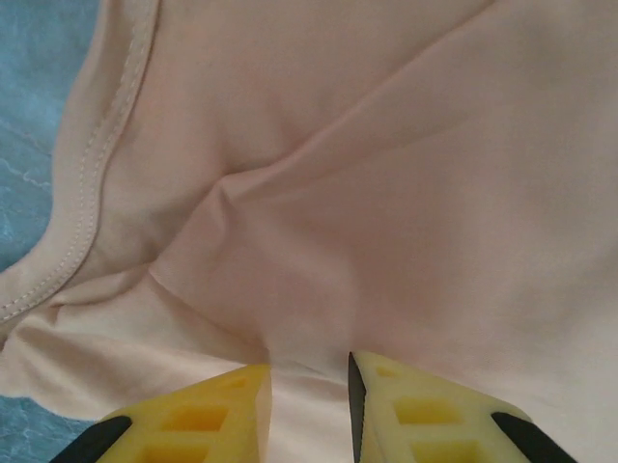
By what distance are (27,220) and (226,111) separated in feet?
0.235

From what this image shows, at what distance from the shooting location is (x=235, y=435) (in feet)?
0.195

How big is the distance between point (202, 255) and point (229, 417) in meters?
0.048

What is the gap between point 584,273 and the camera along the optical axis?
0.090 m

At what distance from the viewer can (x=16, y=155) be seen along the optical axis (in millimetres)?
104

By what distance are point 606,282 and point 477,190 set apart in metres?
0.039

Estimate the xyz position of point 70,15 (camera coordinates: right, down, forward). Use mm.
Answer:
(-54, -50, 87)

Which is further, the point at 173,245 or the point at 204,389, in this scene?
the point at 173,245

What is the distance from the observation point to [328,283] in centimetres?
10.0

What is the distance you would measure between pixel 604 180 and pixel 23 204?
0.492 feet

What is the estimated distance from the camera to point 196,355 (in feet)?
0.366

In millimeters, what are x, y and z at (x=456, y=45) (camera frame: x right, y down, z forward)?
(31, -38, 77)

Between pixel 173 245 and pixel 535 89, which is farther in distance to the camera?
pixel 173 245

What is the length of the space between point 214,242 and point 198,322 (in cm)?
2.5

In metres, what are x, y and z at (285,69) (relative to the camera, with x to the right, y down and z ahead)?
(-0.004, -0.036, 0.084)

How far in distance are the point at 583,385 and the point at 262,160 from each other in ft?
0.337

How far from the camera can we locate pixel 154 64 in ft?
0.289

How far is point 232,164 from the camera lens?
94mm

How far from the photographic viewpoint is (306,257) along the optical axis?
0.098 meters

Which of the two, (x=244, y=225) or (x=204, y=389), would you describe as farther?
(x=244, y=225)

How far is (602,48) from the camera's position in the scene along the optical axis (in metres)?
0.074
